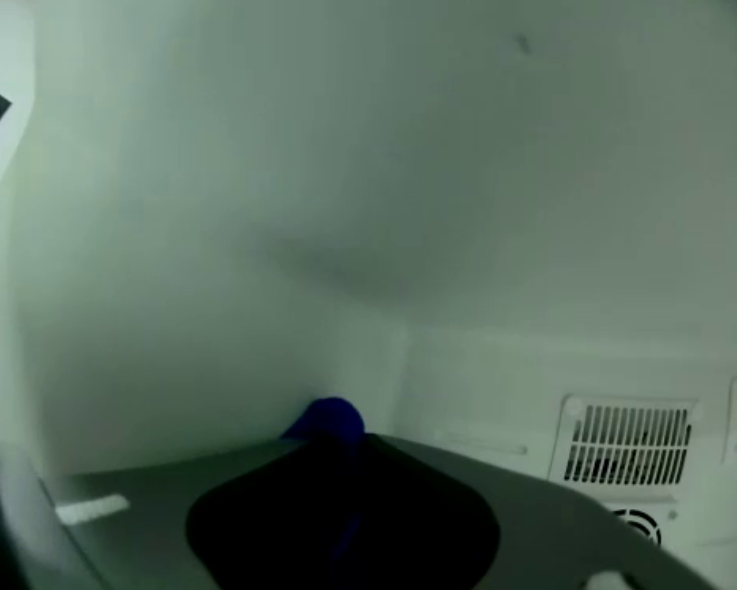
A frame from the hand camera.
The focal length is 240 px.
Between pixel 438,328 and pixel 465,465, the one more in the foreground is pixel 465,465.
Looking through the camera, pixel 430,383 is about 15.4 cm away.
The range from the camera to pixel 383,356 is 16.0 cm.
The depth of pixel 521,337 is 13.7 cm.
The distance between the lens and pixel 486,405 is 13.4 cm.
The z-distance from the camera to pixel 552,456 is 10.5 cm.
